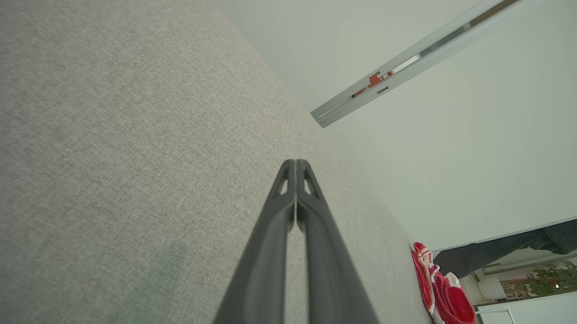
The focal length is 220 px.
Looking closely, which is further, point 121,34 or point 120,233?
point 121,34

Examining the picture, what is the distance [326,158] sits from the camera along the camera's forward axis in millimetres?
392

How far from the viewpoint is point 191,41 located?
0.256m

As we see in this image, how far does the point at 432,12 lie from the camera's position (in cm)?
54.9

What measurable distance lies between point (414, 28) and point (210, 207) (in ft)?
2.229

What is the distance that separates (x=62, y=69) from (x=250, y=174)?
166 mm

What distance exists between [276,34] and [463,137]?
69.4cm

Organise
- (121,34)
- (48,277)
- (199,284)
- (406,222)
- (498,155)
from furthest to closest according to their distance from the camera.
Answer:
(406,222), (498,155), (121,34), (199,284), (48,277)

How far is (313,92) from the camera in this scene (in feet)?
2.408

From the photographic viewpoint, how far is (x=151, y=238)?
0.145m

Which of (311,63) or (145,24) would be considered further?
(311,63)

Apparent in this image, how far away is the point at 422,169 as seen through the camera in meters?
0.834

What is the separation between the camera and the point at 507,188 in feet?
2.682

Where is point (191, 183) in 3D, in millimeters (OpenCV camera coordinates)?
(-80, 23, 180)

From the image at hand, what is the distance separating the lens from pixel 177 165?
17.7 centimetres

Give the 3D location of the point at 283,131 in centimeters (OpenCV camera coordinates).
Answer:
(-0.7, -3.4, 31.9)

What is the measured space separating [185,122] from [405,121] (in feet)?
2.364
